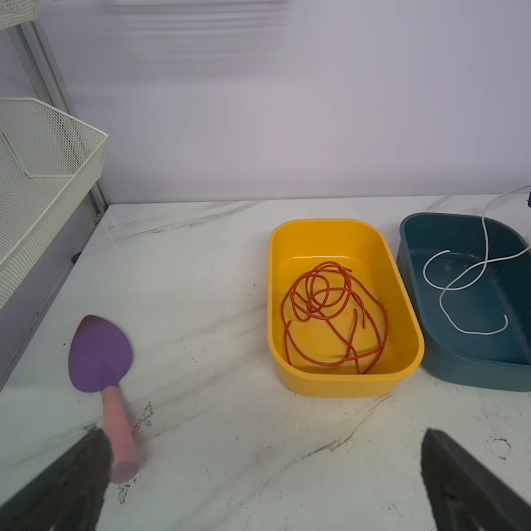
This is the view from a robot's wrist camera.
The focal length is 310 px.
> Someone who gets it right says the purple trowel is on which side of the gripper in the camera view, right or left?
left
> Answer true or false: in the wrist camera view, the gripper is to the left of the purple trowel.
false
